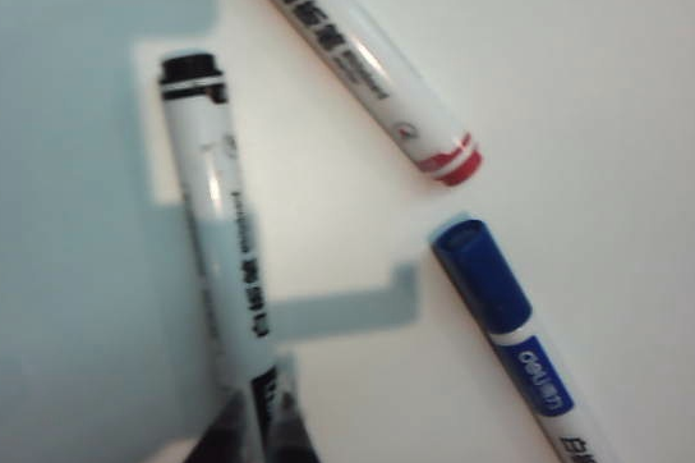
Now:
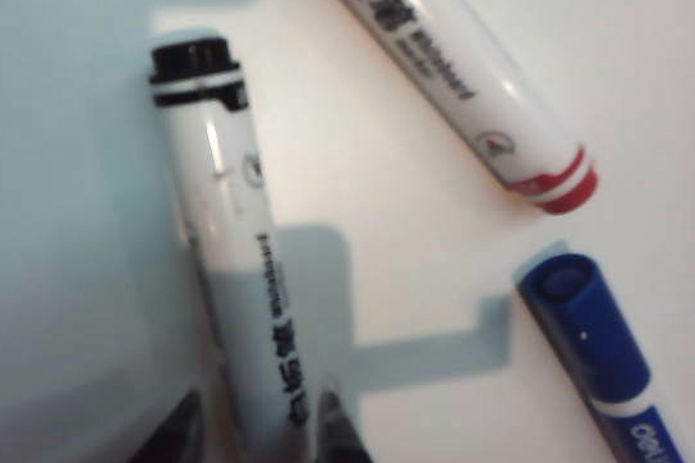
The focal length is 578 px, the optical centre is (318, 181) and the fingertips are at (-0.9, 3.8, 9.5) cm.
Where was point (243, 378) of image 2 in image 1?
[220, 298]
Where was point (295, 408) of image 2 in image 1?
[258, 323]
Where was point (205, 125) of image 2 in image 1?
[196, 112]
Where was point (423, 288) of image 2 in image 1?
[359, 246]
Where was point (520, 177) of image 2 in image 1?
[424, 156]
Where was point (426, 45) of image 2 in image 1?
[353, 60]
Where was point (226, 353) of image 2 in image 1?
[207, 280]
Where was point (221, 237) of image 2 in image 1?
[206, 192]
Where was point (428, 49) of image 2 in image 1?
[355, 63]
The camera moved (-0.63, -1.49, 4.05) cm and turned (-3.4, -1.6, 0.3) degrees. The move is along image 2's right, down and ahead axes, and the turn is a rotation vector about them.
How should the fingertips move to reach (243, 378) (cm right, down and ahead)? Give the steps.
In image 1: (220, 298)
Lens distortion: small
Corrected for the turn = (220, 298) rotated by (3.4, 1.6, -0.3) degrees = (238, 263)
Disparity in y = 263 - 378 = -115 px
Pixels from centre = 263 - 181 = 82 px
Depth = (focal length * move down - pixels from centre * move ahead) / disparity = (578 * (-1.49) - 82 * 4.05) / (-115) = (-861.22 - 332.1) / (-115) = -1193.32 / (-115) = 10.4 cm
Right of the camera = (x - centre x) * depth / focal length = (243 - 318) * 10.4 / 578 = -1.3 cm
Down from the camera = (y - centre y) * depth / focal length = (378 - 181) * 10.4 / 578 = 3.5 cm
From the fingertips = (right, down, depth) - fingertips = (-1.3, 3.5, 10.4) - (-0.9, 3.8, 9.5) = (-0.4, -0.3, 0.9) cm
If I closed now, would that point be between the fingertips? maybe
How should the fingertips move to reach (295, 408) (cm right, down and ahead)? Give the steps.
In image 1: (258, 323)
Lens distortion: small
Corrected for the turn = (258, 323) rotated by (3.4, 1.6, -0.3) degrees = (276, 287)
Disparity in y = 287 - 408 = -121 px
Pixels from centre = 287 - 181 = 106 px
Depth = (focal length * move down - pixels from centre * move ahead) / disparity = (578 * (-1.49) - 106 * 4.05) / (-121) = (-861.22 - 429.3) / (-121) = -1290.52 / (-121) = 10.7 cm
Right of the camera = (x - centre x) * depth / focal length = (295 - 318) * 10.7 / 578 = -0.4 cm
Down from the camera = (y - centre y) * depth / focal length = (408 - 181) * 10.7 / 578 = 4.2 cm
From the fingertips = (right, down, depth) - fingertips = (-0.4, 4.2, 10.7) - (-0.9, 3.8, 9.5) = (0.5, 0.4, 1.2) cm
If I closed now, would that point be between the fingertips? maybe
